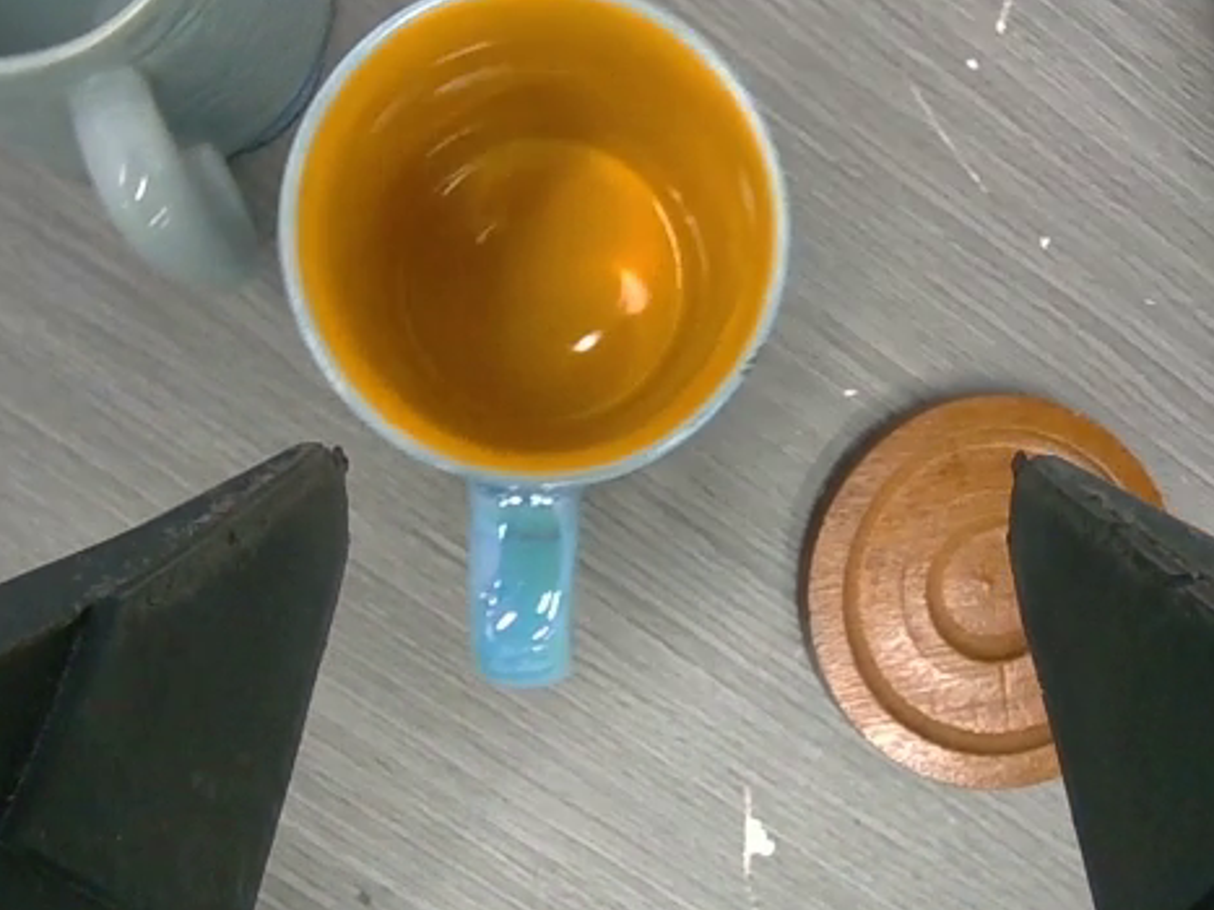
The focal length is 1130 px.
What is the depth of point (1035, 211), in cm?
32.6
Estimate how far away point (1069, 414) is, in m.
0.32
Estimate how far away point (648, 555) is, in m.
0.31
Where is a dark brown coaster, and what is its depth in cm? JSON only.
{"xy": [911, 620], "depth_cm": 30.9}
